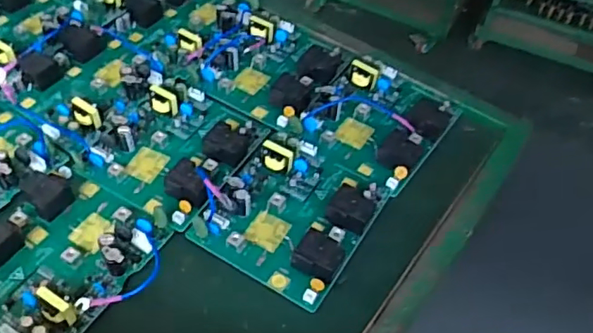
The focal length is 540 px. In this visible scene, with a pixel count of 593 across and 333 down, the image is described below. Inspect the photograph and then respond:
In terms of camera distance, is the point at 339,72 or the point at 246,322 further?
the point at 339,72

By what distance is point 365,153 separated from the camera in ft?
1.545

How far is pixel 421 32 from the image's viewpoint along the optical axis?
1956 millimetres

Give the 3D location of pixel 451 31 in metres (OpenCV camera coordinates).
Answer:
(0.536, -0.466, 1.932)

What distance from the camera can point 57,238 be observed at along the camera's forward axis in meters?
0.394

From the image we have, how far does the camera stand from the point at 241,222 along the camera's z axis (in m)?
0.418

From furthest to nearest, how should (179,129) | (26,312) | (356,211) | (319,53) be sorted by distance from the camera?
(319,53), (179,129), (356,211), (26,312)

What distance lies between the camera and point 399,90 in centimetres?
52.4

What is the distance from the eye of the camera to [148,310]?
368mm

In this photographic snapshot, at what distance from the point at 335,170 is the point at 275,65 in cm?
14.2

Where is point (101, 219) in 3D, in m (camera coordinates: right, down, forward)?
(-0.151, 0.041, 0.409)

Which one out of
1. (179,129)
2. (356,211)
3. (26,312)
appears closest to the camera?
(26,312)

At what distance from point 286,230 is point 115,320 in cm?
14.1

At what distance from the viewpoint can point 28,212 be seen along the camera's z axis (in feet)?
1.311

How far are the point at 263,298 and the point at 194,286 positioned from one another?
51 millimetres

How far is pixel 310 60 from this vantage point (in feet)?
1.722

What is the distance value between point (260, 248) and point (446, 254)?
0.139 m

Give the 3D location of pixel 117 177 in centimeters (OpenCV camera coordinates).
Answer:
(-14.6, 1.0, 43.3)

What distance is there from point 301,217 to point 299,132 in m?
0.082

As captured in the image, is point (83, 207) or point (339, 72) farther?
point (339, 72)

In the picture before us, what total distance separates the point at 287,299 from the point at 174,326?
0.081m

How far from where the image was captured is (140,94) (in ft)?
1.609

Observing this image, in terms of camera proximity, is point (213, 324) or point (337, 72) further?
point (337, 72)
